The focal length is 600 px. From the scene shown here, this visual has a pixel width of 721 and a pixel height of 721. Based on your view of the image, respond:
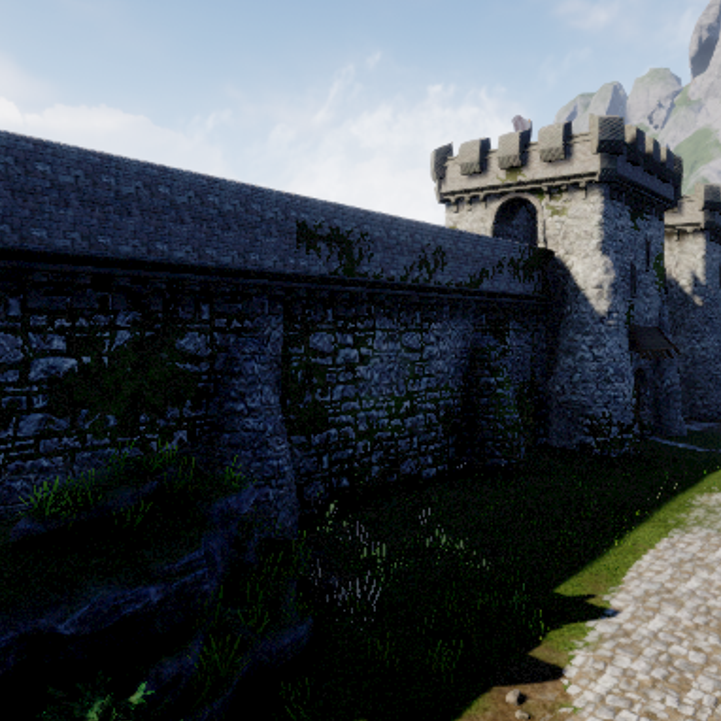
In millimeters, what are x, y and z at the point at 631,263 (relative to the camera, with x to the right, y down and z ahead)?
(15069, -5613, 33273)

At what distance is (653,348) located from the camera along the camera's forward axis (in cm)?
3368

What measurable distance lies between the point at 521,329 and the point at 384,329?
10801mm

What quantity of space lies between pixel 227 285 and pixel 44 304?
4.87 meters

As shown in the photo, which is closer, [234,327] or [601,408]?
[234,327]

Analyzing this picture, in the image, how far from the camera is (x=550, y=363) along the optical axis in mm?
32891

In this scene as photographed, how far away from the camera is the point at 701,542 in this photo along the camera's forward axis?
733 inches

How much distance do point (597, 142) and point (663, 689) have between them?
25349 mm

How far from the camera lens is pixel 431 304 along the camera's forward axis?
24.7 m

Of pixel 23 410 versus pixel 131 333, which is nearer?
pixel 23 410

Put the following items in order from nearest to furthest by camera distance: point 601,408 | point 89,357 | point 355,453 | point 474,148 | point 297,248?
point 89,357
point 297,248
point 355,453
point 601,408
point 474,148

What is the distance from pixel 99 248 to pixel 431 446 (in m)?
16.0

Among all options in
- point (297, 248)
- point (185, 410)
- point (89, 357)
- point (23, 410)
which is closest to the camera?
point (23, 410)

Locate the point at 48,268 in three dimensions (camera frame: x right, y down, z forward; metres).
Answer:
(-7.15, -2.17, 13.58)

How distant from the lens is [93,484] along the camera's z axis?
1163 cm

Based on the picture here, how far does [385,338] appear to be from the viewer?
2317 cm

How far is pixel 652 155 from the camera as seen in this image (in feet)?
107

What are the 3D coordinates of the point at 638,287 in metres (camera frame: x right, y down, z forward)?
(15.91, -4.38, 34.38)

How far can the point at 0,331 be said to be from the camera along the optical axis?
1344 centimetres

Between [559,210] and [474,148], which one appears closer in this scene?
[559,210]

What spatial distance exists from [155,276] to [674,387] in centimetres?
3258

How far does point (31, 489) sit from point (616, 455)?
25798 millimetres

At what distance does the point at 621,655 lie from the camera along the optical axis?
12.5 meters
